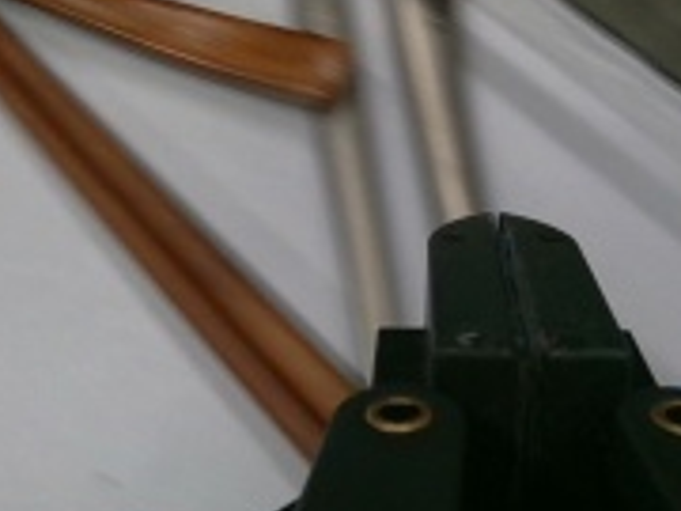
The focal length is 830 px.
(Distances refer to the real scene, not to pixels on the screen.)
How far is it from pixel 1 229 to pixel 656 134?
136 millimetres

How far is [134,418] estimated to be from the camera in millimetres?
150

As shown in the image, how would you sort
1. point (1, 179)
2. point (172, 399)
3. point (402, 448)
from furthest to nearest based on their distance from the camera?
point (1, 179) > point (172, 399) > point (402, 448)

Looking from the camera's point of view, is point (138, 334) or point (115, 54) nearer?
point (138, 334)

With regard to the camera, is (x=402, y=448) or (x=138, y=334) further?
(x=138, y=334)

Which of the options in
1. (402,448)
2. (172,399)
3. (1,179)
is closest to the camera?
(402,448)

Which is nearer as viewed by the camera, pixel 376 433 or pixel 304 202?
pixel 376 433

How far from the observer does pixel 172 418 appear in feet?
0.493

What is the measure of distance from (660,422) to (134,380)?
0.107 m

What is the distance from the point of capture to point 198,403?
15.1cm

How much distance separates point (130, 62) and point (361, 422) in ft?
0.446

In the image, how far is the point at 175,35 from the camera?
17.7cm

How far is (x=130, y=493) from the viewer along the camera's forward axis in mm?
145

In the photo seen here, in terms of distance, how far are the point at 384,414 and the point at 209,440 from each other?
0.274 ft

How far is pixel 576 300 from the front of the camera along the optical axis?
8.1 centimetres

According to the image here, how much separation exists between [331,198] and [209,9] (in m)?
0.057

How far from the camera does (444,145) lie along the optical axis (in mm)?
168

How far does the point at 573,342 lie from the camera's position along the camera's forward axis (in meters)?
0.074

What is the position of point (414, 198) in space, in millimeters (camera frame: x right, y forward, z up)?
(15, 167, 12)

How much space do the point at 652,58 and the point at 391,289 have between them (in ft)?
0.263

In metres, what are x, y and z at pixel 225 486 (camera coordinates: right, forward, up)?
(-0.019, 0.145, -0.039)

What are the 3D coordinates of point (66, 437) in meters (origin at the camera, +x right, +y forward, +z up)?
(-0.047, 0.150, -0.032)

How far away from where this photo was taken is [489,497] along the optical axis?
0.075m
